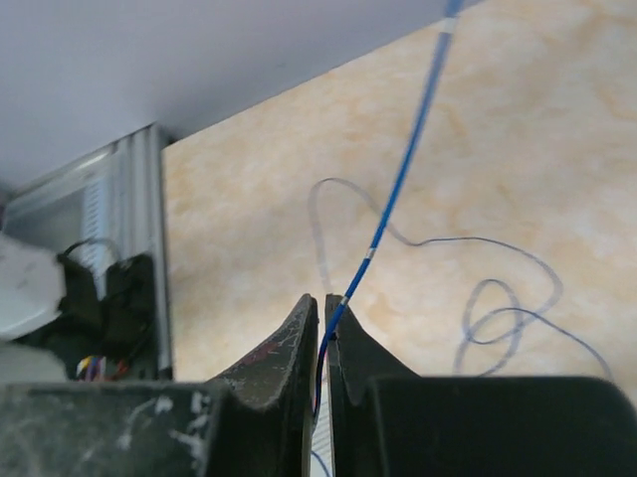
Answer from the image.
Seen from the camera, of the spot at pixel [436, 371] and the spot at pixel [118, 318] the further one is the spot at pixel [118, 318].
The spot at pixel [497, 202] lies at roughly 412 mm from the camera.
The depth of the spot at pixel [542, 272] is 373 mm.
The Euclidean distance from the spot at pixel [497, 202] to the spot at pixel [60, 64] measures 537 mm.
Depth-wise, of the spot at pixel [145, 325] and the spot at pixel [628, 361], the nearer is the spot at pixel [628, 361].
